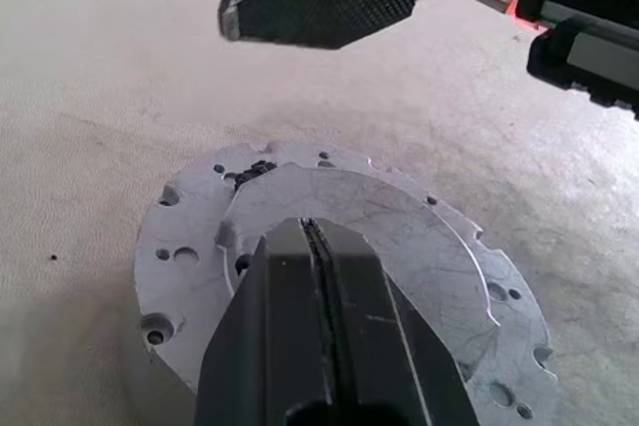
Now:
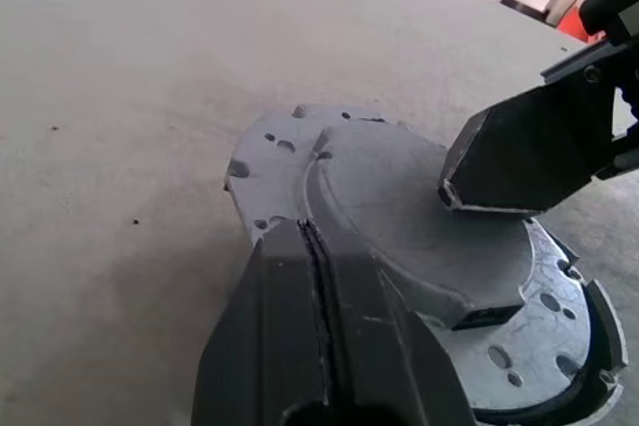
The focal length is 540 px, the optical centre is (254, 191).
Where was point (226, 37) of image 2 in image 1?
[164, 36]
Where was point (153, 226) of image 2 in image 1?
[73, 261]
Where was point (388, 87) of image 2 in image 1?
[337, 85]
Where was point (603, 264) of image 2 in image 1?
[553, 273]
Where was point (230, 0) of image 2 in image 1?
out of view
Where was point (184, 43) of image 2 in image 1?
[118, 43]
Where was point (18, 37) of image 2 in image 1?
out of view
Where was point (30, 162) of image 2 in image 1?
out of view
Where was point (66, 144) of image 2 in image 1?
out of view
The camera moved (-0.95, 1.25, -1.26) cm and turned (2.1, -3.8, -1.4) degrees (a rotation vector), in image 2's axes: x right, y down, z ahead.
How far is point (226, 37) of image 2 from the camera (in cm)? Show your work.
In image 1: (164, 36)
Lens distortion: small
Corrected for the turn = (164, 36) rotated by (-2.1, 3.8, 1.4) degrees = (205, 57)
Parallax in x = 205 - 226 = -21 px
Pixels from centre = 205 - 254 = -49 px
Depth = (focal length · move right - pixels from centre · move ahead) / parallax = (540 · (-0.95) - (-49) · (-1.26)) / (-21) = (-513 - 61.74) / (-21) = -574.74 / (-21) = 27.4 cm
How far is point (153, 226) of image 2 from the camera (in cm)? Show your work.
In image 1: (73, 261)
Lens distortion: small
Corrected for the turn = (73, 261) rotated by (-2.1, 3.8, 1.4) degrees = (109, 276)
Parallax in y = 276 - 226 = 50 px
Pixels from centre = 276 - 191 = 85 px
Depth = (focal length · move down - pixels from centre · move ahead) / parallax = (540 · 1.25 - 85 · (-1.26)) / 50 = (675 - (-107.1)) / 50 = 782.1 / 50 = 15.6 cm
